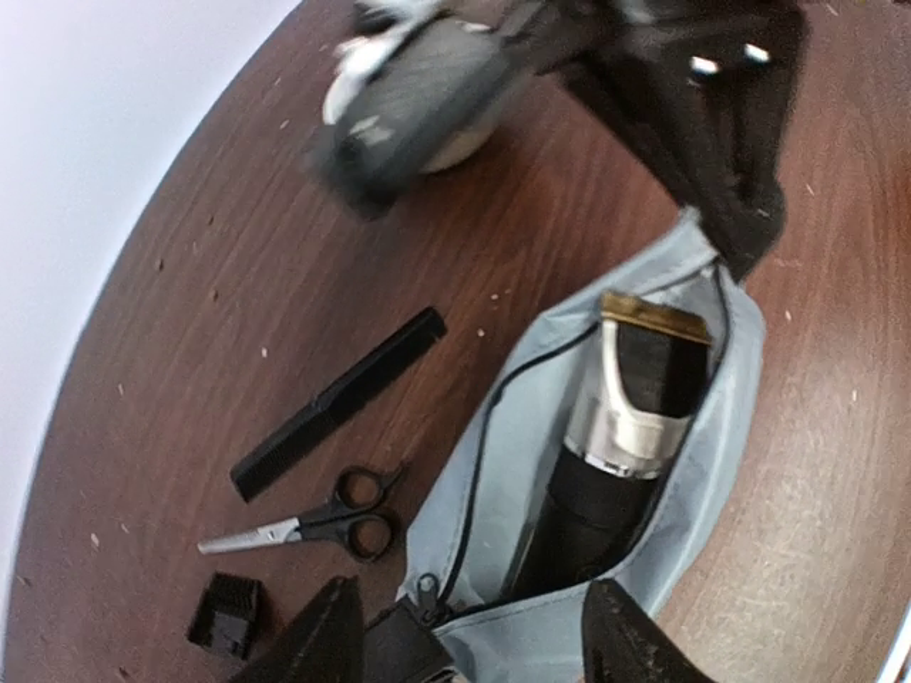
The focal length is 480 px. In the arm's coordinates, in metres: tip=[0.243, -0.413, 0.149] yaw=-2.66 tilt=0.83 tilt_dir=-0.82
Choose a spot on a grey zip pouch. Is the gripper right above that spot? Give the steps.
Grey zip pouch: pixel (476, 518)
Where the gripper would land: (534, 572)
Offset right in the image ≈ -0.017 m
Offset up in the image ≈ 0.021 m
Image right, in the arm's axes = (cos(yaw), sin(yaw)) = (cos(-2.66), sin(-2.66)) = (-0.886, -0.463)
Image up, in the arm's axes = (-sin(yaw), cos(yaw)) = (0.463, -0.886)
Move = offset right × image right + offset up × image up = -0.017 × (-0.886, -0.463) + 0.021 × (0.463, -0.886) = (0.025, -0.011) m
Target = tip + move = (0.243, -0.413) + (0.025, -0.011) = (0.268, -0.424) m
Length of the move = √(0.025² + (-0.011)²) = 0.027 m
Lined up (within 0.02 m)? 0.027 ≥ 0.02, so no
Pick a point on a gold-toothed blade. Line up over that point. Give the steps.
Gold-toothed blade: pixel (628, 309)
Where the gripper would land: (534, 572)
Offset right in the image ≈ 0.040 m
Offset up in the image ≈ 0.086 m
Image right, in the arm's axes = (cos(yaw), sin(yaw)) = (cos(-2.66), sin(-2.66)) = (-0.886, -0.463)
Image up, in the arm's axes = (-sin(yaw), cos(yaw)) = (0.463, -0.886)
Move = offset right × image right + offset up × image up = 0.040 × (-0.886, -0.463) + 0.086 × (0.463, -0.886) = (0.004, -0.095) m
Target = tip + move = (0.243, -0.413) + (0.004, -0.095) = (0.247, -0.508) m
Length of the move = √(0.004² + (-0.095)²) = 0.095 m
Lined up already (within 0.02 m)? 0.095 ≥ 0.02, so no
